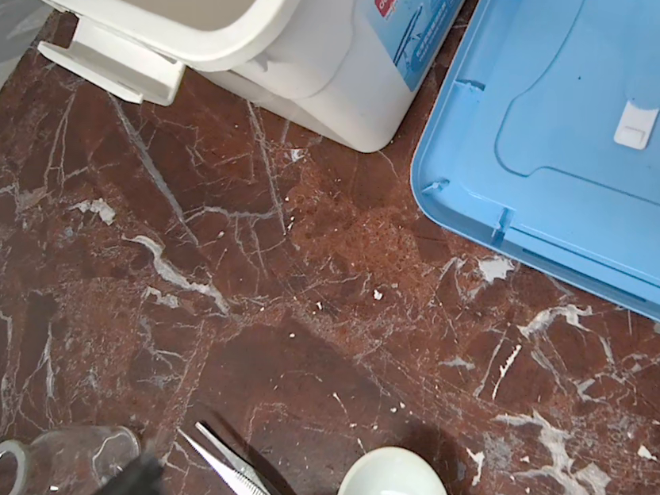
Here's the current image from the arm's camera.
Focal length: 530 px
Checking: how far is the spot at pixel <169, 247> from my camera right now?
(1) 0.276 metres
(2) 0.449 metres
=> 2
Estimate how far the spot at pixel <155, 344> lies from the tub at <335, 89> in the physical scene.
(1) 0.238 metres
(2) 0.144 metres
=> 1
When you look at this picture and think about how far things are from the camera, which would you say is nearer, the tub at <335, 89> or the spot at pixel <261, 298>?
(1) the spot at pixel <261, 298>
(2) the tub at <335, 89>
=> 2
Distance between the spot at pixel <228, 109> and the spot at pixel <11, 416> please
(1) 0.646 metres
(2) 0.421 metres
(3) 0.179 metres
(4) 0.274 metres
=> 4
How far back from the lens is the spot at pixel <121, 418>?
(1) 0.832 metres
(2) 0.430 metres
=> 2
